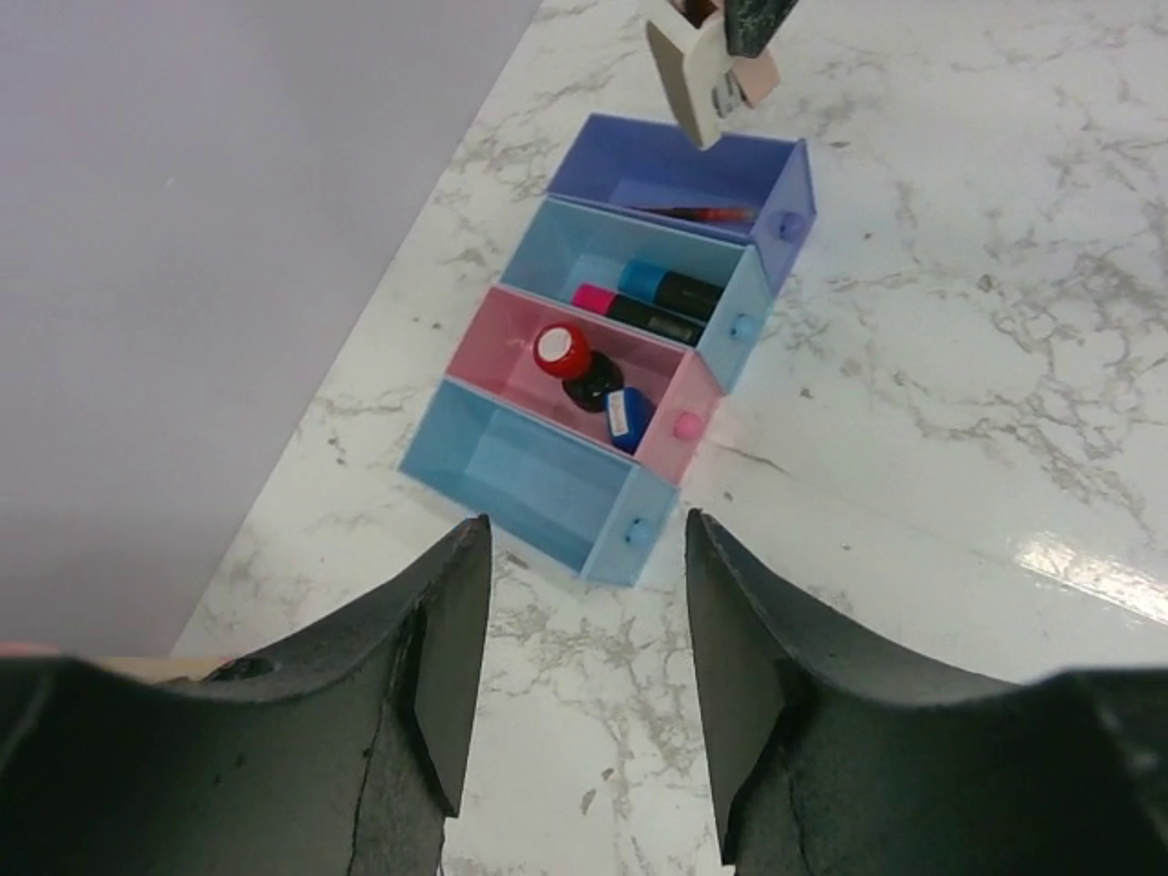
Q: I need the width of the round red cap.
A: 3.7 centimetres
Q: How far does the round red cap lie from the point of view of this shot?
A: 45.7 centimetres
Q: How far from the camera would you say the bare marble is?
A: 42.8 centimetres
